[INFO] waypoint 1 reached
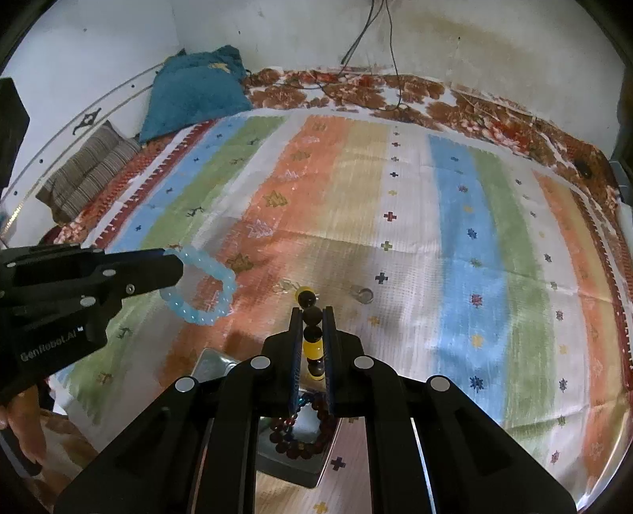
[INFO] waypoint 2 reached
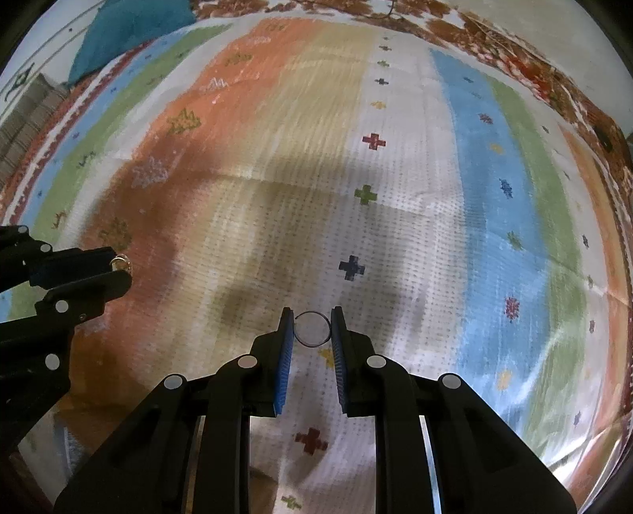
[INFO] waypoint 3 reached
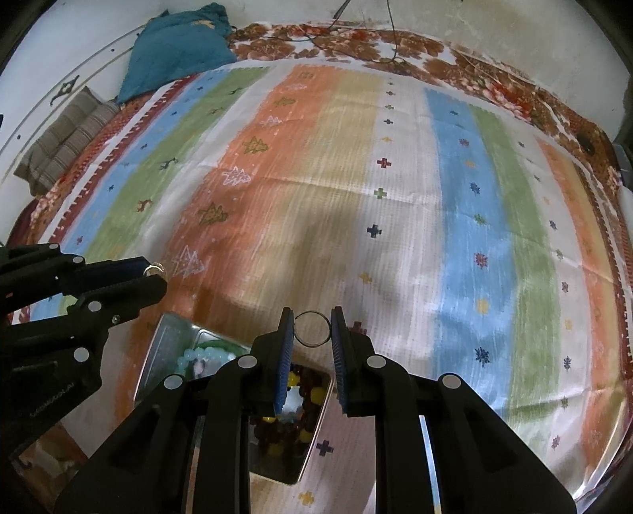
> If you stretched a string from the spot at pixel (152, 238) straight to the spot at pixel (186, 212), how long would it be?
5.7 centimeters
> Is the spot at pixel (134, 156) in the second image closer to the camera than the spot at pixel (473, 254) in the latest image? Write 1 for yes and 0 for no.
1
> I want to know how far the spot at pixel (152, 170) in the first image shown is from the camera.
52.1 centimeters
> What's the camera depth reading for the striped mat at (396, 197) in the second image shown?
17.2 centimeters
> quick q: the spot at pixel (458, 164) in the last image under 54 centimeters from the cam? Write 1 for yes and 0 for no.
1
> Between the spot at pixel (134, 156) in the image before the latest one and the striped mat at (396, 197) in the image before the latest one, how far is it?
25.1 centimeters
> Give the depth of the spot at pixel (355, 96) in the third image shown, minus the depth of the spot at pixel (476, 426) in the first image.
35.3 centimeters
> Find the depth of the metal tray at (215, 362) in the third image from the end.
21.4 centimeters
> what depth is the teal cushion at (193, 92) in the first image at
58.9 centimeters
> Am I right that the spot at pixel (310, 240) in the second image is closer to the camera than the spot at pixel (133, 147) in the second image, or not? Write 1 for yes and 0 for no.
1
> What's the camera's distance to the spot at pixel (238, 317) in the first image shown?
28.5 centimeters
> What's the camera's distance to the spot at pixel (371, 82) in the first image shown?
68.7 centimeters
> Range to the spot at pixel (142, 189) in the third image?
31.1 centimeters
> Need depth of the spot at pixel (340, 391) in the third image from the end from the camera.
7.0 centimeters
